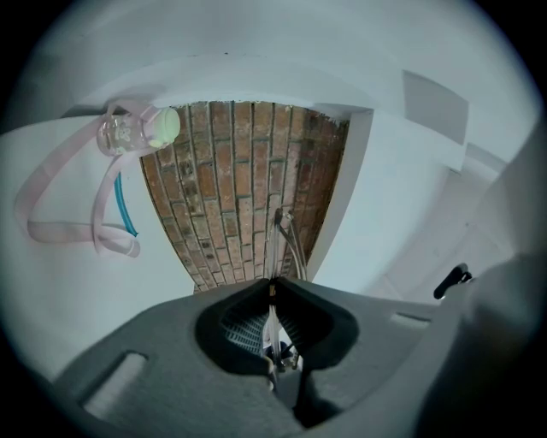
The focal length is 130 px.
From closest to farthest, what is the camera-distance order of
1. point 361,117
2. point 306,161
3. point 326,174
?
point 361,117
point 306,161
point 326,174

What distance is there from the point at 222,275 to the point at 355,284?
1.208 m

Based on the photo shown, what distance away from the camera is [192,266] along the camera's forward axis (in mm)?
571

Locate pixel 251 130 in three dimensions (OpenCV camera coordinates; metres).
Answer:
(-0.065, -0.261, 0.340)

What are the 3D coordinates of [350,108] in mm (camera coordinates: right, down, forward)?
(229, -326, 281)

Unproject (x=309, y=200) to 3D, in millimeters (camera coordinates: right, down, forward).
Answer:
(158, -75, 549)

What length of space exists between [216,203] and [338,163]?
503mm

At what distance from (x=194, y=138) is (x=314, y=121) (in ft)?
1.256

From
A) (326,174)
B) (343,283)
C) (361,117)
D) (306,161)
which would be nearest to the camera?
(361,117)

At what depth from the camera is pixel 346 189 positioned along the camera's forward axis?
413mm

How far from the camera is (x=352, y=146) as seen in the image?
355 mm

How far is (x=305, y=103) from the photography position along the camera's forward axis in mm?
311

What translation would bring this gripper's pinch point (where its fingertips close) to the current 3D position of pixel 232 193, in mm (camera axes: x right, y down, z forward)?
(-150, -137, 324)

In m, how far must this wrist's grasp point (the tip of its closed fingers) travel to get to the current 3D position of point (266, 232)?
0.474

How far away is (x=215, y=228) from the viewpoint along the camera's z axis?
49.2cm

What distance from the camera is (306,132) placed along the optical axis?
38.4 centimetres

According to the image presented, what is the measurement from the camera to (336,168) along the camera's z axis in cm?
49.4

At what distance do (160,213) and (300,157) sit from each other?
21.62 inches

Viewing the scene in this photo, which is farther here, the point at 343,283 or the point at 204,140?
the point at 343,283

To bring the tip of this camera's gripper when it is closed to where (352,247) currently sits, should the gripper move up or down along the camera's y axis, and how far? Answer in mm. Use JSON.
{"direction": "down", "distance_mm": 98}

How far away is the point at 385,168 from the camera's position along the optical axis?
0.349m

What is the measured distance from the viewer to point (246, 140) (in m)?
0.352

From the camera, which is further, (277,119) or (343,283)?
(343,283)

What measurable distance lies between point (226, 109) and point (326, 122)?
331 mm

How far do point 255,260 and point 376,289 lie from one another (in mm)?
1882

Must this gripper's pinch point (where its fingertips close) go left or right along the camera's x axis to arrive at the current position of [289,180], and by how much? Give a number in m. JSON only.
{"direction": "right", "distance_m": 0.050}

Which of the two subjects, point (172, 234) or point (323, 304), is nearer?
point (323, 304)
